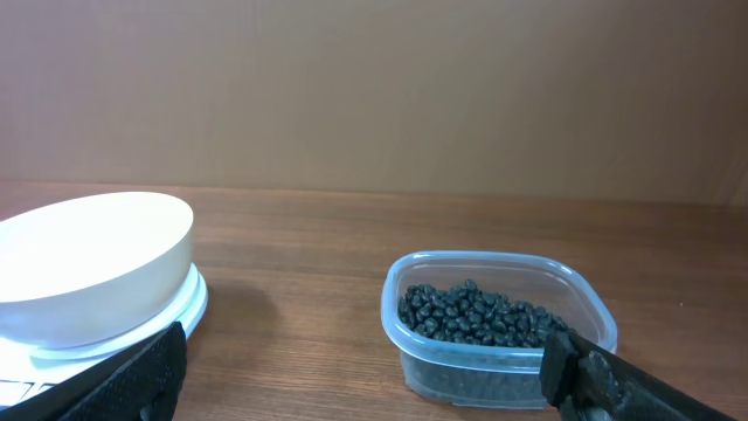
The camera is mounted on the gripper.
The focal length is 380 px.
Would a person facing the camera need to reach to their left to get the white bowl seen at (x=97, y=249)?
no
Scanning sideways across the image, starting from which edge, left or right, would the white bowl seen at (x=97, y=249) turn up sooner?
left
